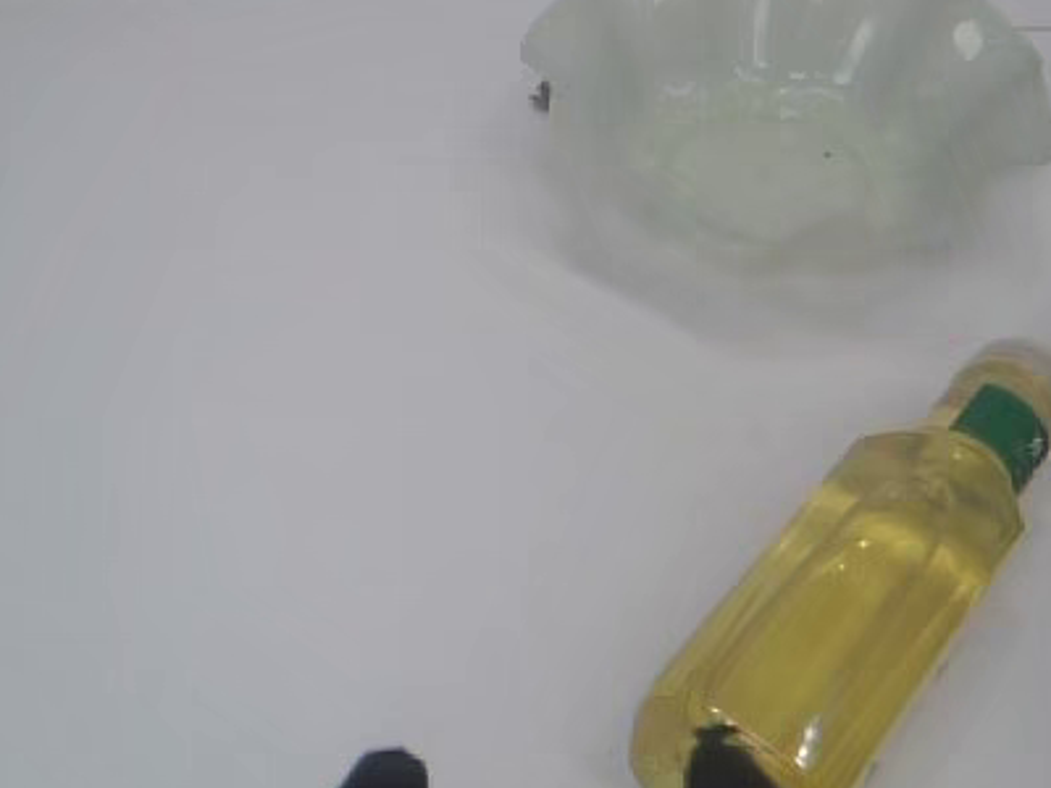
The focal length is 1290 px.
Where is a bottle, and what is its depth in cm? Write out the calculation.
Position in the image: (818, 650)
Endpoints: (781, 535), (949, 639)
Size in the image = √((949 − 781)² + (639 − 535)²) = 198 px
Real size ≈ 5.5 cm
Depth = focal length × real size / size in the image = 1290 × 5.5 / 198 = 35.8 cm
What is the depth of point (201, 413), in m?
0.475
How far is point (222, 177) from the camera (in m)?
0.566
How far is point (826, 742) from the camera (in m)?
0.339
